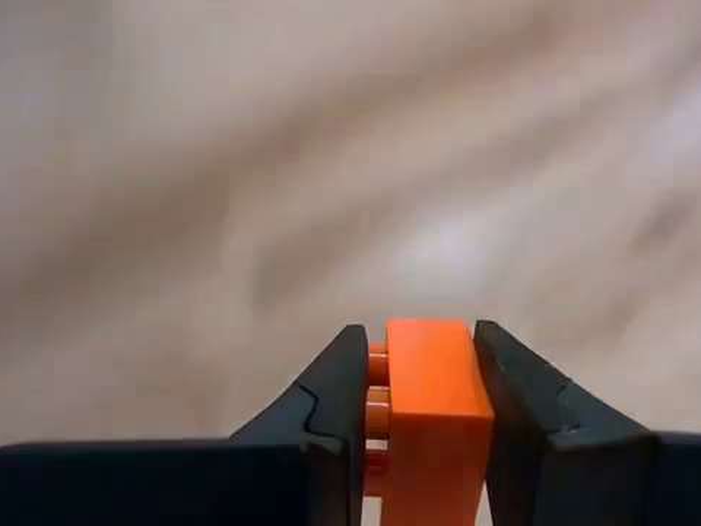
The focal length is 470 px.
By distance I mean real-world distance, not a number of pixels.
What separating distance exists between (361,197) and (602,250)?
5.30 inches

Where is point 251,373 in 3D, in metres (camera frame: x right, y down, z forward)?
(-0.046, 0.052, 0.224)

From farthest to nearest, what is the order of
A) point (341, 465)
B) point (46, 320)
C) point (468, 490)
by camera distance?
1. point (46, 320)
2. point (468, 490)
3. point (341, 465)

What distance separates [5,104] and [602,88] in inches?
11.62

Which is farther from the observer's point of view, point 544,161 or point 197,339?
point 544,161

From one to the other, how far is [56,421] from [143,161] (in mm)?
122

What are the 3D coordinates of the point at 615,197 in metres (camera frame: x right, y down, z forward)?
(0.145, -0.036, 0.252)

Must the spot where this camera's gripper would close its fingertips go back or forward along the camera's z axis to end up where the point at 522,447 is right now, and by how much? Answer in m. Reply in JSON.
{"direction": "back", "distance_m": 0.041}

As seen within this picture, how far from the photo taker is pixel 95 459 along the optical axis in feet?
0.115

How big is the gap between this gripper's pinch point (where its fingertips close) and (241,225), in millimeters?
140

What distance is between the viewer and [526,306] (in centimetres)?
24.3

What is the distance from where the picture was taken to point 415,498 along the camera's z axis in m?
0.083

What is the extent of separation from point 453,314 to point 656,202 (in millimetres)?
134

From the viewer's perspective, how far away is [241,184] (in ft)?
0.744

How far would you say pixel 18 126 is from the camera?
0.215m

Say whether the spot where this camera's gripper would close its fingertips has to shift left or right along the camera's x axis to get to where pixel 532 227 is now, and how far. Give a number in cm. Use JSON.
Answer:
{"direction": "right", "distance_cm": 8.1}

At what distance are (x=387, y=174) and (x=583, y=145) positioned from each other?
0.362 feet

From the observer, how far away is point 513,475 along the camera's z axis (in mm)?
71

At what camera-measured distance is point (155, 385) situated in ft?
0.718

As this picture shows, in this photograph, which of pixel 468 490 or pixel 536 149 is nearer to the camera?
pixel 468 490

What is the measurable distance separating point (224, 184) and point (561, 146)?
6.93 inches

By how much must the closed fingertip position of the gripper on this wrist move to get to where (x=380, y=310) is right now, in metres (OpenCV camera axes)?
(0.000, 0.003, 0.124)

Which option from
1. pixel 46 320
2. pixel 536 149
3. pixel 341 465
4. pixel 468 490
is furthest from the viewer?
pixel 536 149

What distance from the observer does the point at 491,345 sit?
0.089m

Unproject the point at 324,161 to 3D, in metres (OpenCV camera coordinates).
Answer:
(-0.012, -0.050, 0.232)

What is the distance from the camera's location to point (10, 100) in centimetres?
21.5

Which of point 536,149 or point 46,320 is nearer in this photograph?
point 46,320
